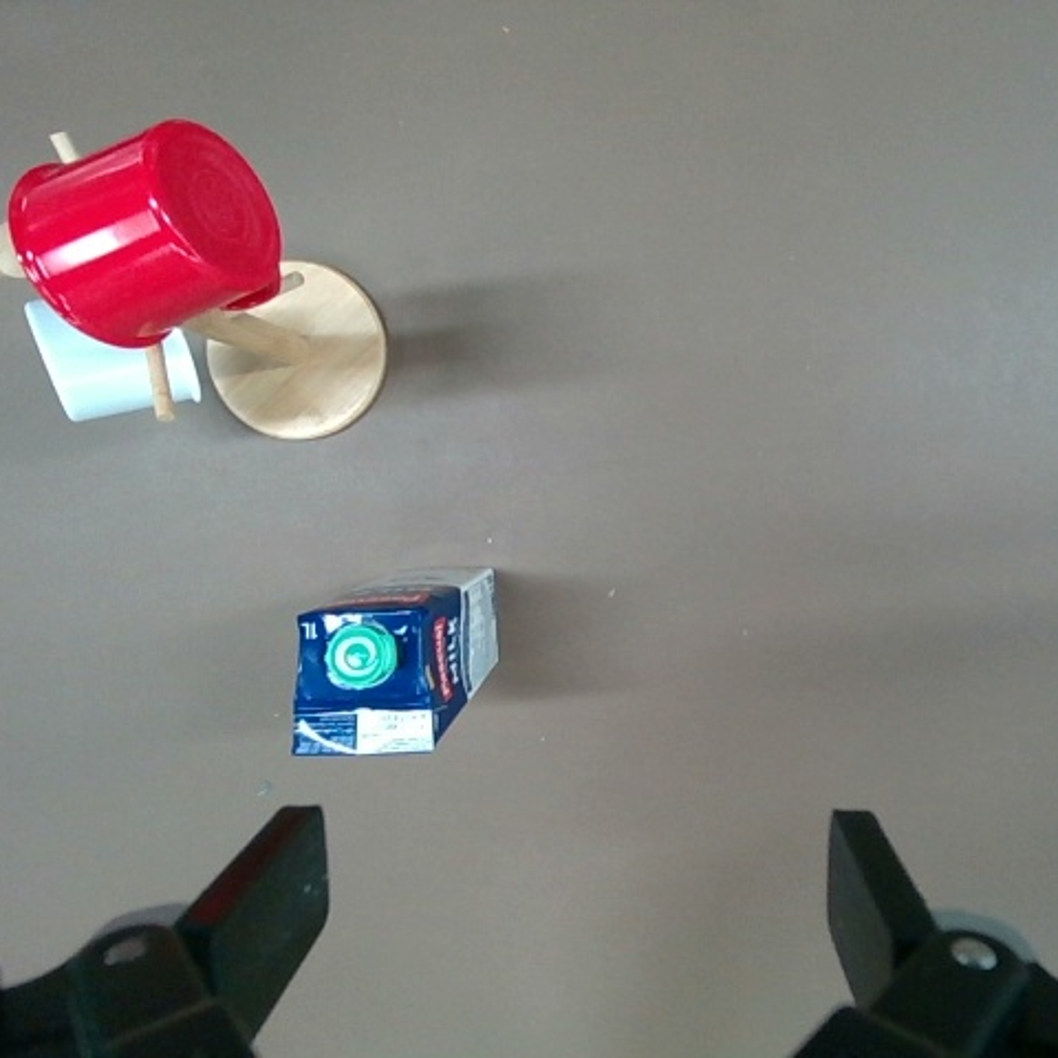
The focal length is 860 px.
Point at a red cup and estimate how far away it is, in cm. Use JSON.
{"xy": [150, 232], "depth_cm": 30.7}
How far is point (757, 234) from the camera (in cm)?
61.0
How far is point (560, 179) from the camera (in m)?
0.604
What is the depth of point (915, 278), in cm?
61.4
